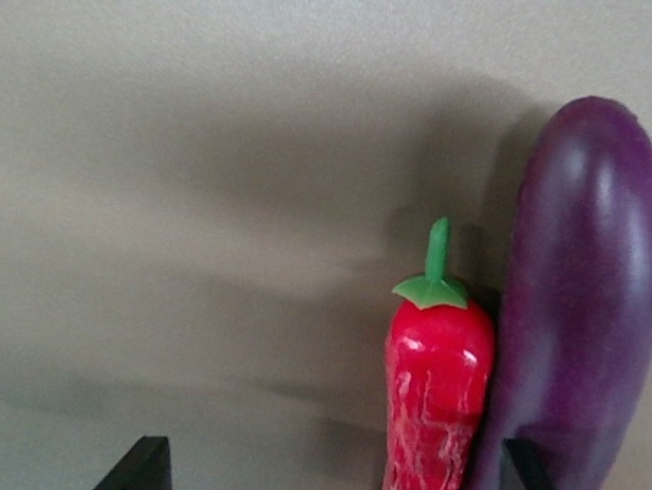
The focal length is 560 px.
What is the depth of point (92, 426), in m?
0.173
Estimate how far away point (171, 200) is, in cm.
15.0
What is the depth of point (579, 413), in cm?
13.7
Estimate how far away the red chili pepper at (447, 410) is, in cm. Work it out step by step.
Physical size ≈ 2.5 cm
Endpoints: (388, 398), (480, 417)
Apparent size = √((480 - 388)² + (417 - 398)²) = 94 px
Distance = focal length · physical size / apparent size = 560 · 2.5 / 94 = 14.9 cm
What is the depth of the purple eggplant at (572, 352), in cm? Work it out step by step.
Physical size ≈ 3.7 cm
Endpoints: (498, 334), (646, 371)
Apparent size = √((646 - 498)² + (371 - 334)²) = 153 px
Distance = focal length · physical size / apparent size = 560 · 3.7 / 153 = 13.5 cm
